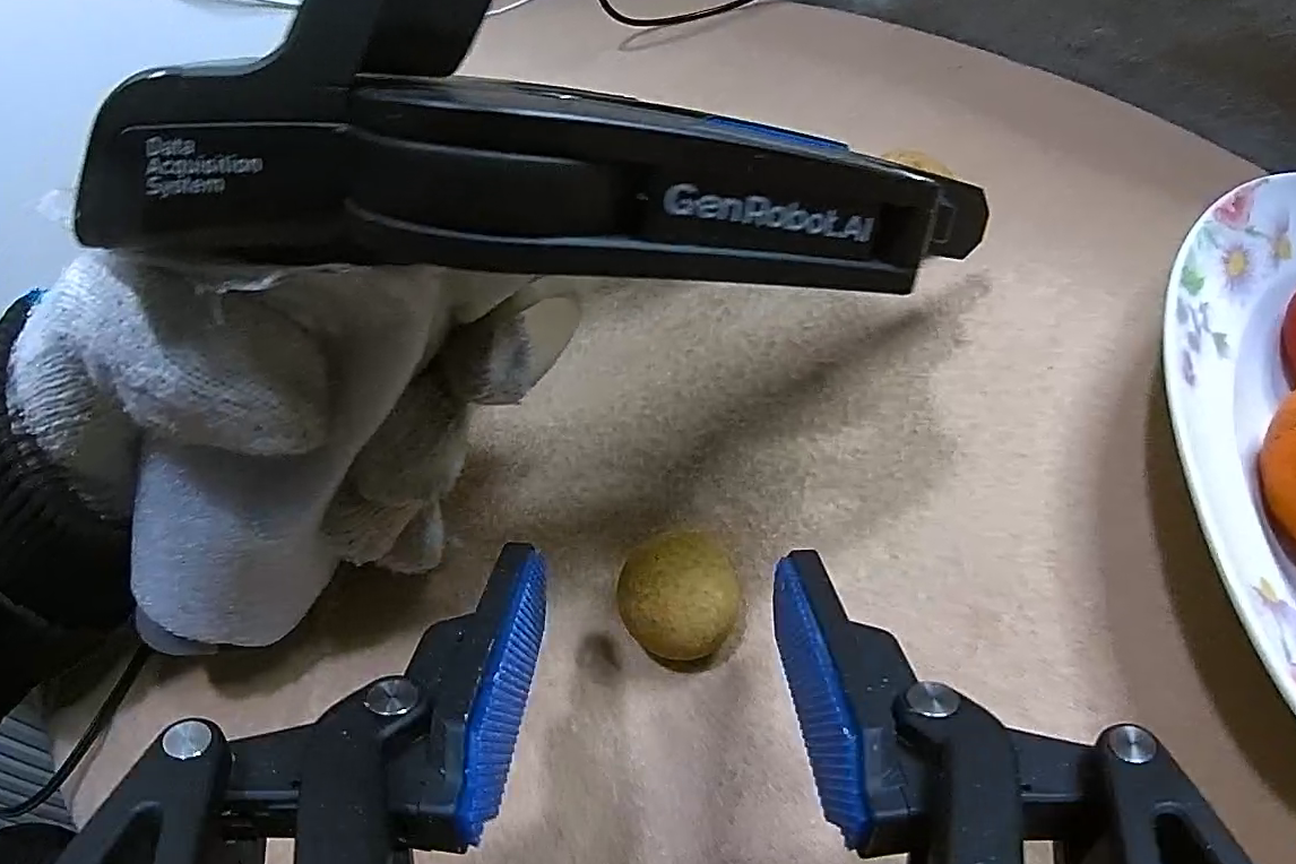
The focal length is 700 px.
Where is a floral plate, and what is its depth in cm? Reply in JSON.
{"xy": [1245, 285], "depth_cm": 12.9}
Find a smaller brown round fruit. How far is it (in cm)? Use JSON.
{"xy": [674, 592], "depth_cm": 13.1}
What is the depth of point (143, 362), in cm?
8.1
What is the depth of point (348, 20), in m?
0.070
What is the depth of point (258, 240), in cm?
7.6
